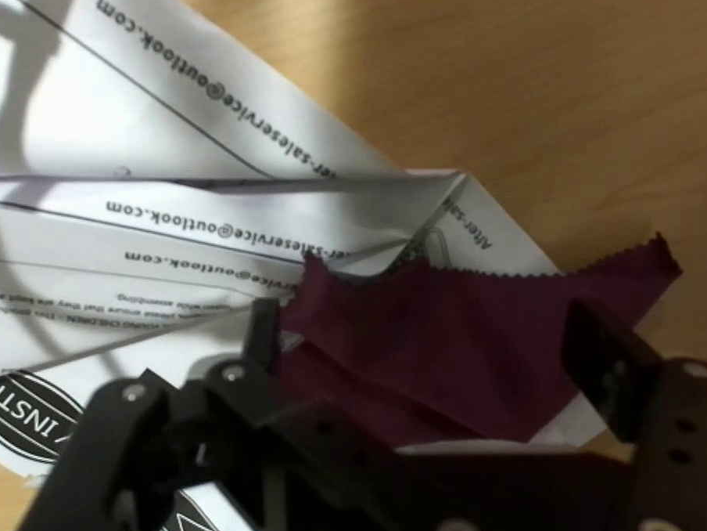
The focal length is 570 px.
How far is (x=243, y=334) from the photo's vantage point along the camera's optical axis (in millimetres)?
209

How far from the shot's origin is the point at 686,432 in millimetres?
95

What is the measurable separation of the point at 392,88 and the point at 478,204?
0.048m

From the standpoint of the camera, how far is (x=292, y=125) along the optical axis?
186 millimetres

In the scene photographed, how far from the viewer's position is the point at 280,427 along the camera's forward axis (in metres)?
0.092

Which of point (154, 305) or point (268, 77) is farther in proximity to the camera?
point (154, 305)

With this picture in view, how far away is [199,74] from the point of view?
181 millimetres

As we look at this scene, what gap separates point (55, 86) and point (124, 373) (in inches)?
4.24

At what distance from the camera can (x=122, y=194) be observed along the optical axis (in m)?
0.189

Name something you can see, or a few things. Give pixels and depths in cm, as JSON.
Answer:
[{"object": "purple cloth", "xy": [482, 316], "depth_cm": 20.3}]

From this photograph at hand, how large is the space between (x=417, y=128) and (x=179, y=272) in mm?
94

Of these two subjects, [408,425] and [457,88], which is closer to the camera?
[457,88]

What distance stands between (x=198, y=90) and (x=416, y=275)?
0.095m

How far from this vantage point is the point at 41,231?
192mm

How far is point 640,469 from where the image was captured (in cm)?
8.4

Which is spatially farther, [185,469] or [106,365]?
[106,365]

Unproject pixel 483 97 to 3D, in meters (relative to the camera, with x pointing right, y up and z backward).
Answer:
(0.041, 0.054, -0.186)

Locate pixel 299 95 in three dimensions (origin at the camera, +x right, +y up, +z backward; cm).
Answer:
(-1.8, 5.4, -18.3)
